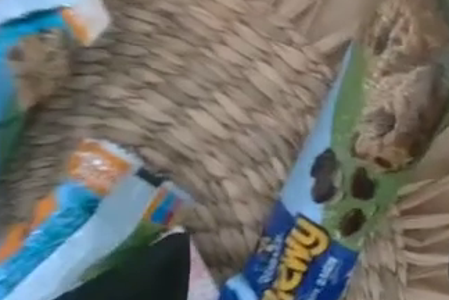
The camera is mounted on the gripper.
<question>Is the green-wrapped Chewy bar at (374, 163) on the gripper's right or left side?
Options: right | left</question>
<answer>right</answer>
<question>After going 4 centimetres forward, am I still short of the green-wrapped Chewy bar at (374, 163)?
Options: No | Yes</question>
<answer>No</answer>
